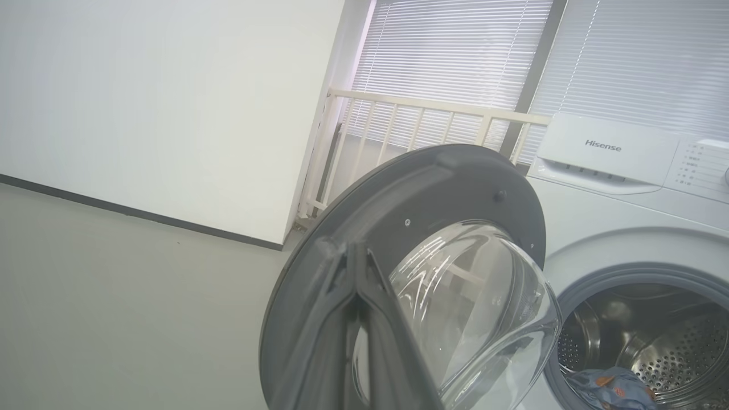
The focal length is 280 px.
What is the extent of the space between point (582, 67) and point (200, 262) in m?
2.004

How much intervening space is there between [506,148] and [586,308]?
87.1 cm

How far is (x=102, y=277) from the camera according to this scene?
3.169 feet

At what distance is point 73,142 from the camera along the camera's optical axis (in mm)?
1400

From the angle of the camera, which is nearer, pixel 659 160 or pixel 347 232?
pixel 347 232

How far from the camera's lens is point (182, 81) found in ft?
4.623

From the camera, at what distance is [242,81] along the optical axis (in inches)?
57.19

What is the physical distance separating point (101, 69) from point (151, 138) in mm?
400

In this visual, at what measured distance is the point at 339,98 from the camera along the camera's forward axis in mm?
2002

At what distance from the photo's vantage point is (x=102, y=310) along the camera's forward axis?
2.691 ft

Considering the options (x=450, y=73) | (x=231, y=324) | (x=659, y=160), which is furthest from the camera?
(x=450, y=73)

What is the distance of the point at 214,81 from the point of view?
1433mm

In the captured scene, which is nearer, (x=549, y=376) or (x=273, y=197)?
(x=549, y=376)

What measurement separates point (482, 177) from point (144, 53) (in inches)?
71.95

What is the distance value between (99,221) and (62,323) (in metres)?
0.901

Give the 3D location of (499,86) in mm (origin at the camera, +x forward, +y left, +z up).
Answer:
(1446, -698, 707)

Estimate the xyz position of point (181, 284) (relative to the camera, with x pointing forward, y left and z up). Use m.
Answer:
(1.095, 0.748, -0.260)

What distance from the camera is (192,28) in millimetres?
1348

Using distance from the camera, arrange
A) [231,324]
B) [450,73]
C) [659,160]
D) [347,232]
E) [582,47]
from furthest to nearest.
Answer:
1. [450,73]
2. [582,47]
3. [231,324]
4. [659,160]
5. [347,232]

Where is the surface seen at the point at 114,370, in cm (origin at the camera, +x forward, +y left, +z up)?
(64.8, 62.5, -37.2)

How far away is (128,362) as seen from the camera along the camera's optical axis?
683mm

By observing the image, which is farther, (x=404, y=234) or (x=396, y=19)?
(x=396, y=19)

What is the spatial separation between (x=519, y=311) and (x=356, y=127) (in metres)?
1.793
